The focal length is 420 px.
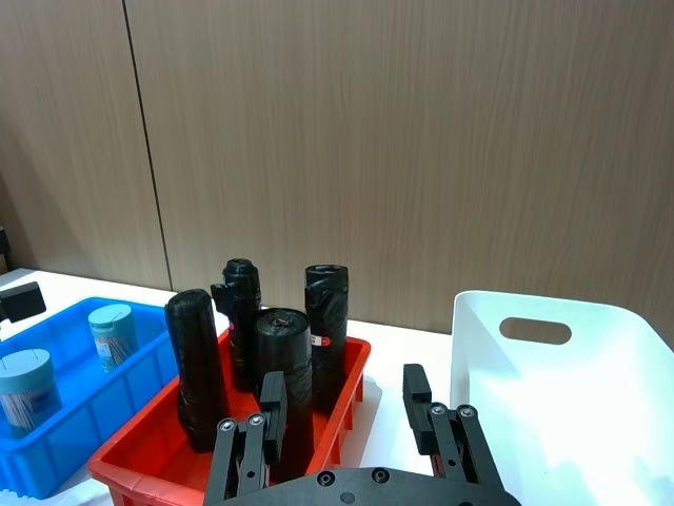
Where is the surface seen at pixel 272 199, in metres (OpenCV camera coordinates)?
(-0.096, -0.082, 0.632)

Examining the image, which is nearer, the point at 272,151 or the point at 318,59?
the point at 318,59

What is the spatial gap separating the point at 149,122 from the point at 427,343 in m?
0.55

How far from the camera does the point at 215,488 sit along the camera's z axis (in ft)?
0.36

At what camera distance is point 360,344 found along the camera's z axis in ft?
1.54

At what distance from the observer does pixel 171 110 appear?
0.63 metres

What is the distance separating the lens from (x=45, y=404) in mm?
418

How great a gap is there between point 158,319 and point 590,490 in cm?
50.7

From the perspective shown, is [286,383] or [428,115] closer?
[286,383]

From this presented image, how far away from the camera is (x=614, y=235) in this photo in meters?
0.50

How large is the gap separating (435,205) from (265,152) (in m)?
0.26

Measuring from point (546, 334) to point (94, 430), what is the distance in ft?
1.82

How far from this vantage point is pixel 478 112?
50.5cm

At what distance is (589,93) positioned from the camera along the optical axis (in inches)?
18.22

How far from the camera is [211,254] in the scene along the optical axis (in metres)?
0.70

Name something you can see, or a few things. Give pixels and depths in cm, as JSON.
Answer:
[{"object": "blue box", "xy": [74, 448], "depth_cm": 38.2}]

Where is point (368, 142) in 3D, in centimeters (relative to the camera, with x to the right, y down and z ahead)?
(4.4, -15.0, 56.0)

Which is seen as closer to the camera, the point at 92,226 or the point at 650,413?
the point at 650,413
